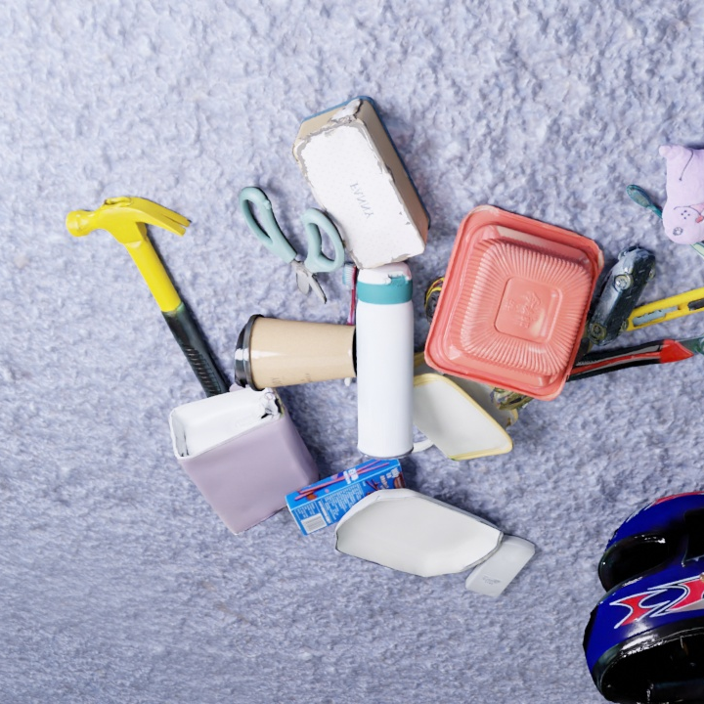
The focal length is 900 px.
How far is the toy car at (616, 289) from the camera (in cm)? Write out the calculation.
Edge pixels: (643, 247), (594, 344)
Physical size across the view ≈ 11.9 cm
Size in the image = √((643 − 594)² + (344 − 247)²) = 109 px
Distance = focal length × physical size ÷ size in the image = 900 × 11.9 ÷ 109 = 98.3 cm
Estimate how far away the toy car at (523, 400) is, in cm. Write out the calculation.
Edge pixels: (496, 406), (592, 341)
Physical size across the view ≈ 13.5 cm
Size in the image = √((592 − 496)² + (406 − 341)²) = 116 px
Distance = focal length × physical size ÷ size in the image = 900 × 13.5 ÷ 116 = 104.7 cm
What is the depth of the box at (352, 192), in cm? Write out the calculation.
Edge pixels: (324, 111), (400, 261)
Physical size across the view ≈ 17.5 cm
Size in the image = √((400 − 324)² + (261 − 111)²) = 168 px
Distance = focal length × physical size ÷ size in the image = 900 × 17.5 ÷ 168 = 93.8 cm
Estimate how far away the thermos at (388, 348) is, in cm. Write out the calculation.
Edge pixels: (384, 264), (384, 458)
Physical size across the view ≈ 22.1 cm
Size in the image = 458 − 264 = 194 px
Distance = focal length × physical size ÷ size in the image = 900 × 22.1 ÷ 194 = 102.5 cm
